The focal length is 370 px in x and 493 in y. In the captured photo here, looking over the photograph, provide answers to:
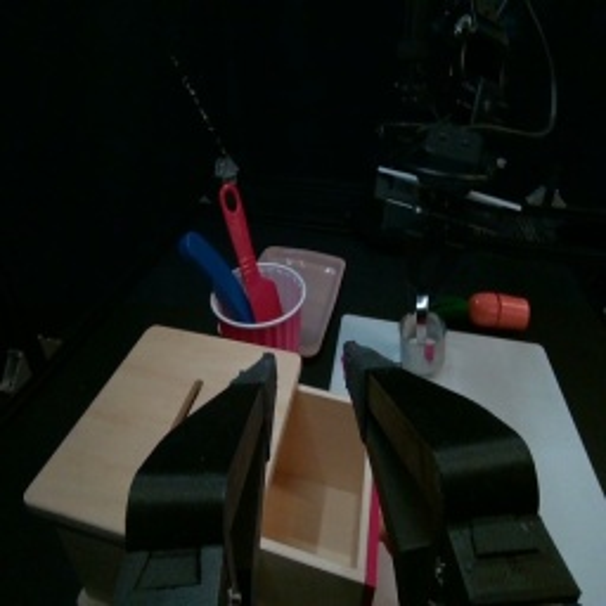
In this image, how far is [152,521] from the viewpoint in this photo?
63 mm

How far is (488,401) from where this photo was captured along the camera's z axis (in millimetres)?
439
